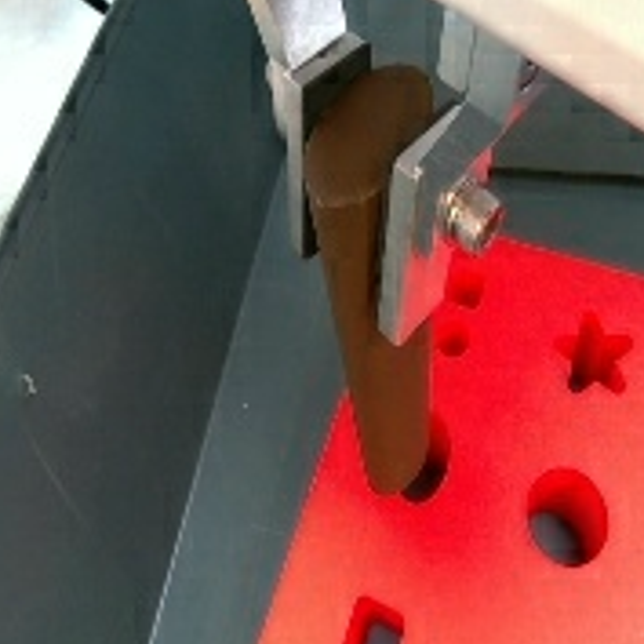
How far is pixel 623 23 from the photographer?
0.07 metres

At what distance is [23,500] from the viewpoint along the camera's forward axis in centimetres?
26.4

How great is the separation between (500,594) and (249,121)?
0.29 metres

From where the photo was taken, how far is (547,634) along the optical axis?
0.770ft

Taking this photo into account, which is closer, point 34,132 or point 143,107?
point 143,107

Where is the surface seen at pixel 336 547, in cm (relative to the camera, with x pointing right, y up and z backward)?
(0.7, -8.2, -27.0)

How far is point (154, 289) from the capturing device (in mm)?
337

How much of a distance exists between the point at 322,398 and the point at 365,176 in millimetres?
246

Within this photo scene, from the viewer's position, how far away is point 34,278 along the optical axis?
274 millimetres

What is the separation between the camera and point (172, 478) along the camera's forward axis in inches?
13.48

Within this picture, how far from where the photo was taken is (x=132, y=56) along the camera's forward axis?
12.88 inches

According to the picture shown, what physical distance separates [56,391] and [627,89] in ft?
0.90

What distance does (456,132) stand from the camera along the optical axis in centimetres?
10.9

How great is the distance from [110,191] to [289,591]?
185mm

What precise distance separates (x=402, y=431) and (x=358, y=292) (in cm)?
6.8

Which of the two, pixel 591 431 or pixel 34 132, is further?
pixel 34 132

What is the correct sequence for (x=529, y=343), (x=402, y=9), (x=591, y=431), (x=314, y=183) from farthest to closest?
(x=402, y=9), (x=529, y=343), (x=591, y=431), (x=314, y=183)

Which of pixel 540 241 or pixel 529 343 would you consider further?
pixel 540 241

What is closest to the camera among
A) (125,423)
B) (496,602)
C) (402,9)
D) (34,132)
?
(496,602)

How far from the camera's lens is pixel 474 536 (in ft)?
0.85

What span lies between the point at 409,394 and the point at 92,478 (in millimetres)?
193

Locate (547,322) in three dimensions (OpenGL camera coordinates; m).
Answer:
(0.117, 0.000, -0.295)

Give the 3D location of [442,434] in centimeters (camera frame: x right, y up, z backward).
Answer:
(6.2, -4.4, -29.1)
